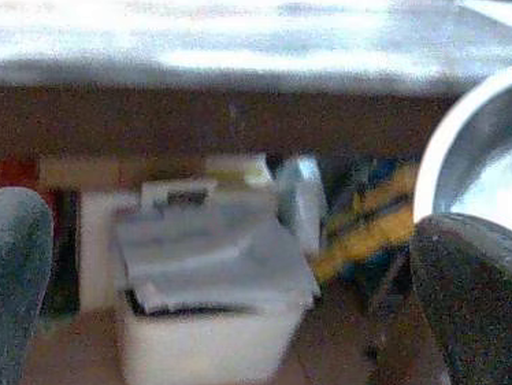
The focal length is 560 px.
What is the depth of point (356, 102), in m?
0.432
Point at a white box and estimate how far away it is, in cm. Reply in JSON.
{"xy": [170, 352], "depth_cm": 89.4}
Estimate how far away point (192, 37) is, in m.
0.437
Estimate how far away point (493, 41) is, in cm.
55.4
